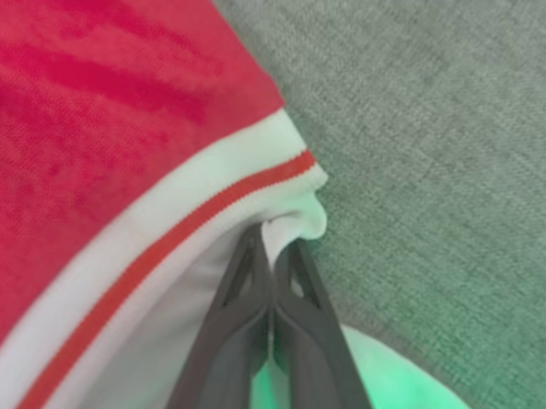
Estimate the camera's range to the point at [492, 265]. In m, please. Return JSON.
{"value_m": 0.100}

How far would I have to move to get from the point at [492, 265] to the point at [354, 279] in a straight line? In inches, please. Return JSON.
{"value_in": 1.2}

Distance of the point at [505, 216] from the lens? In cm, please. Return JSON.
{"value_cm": 10.2}

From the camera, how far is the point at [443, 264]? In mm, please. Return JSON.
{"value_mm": 99}

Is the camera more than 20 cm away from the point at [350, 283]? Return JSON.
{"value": false}

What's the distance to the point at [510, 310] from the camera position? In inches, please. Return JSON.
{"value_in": 3.9}

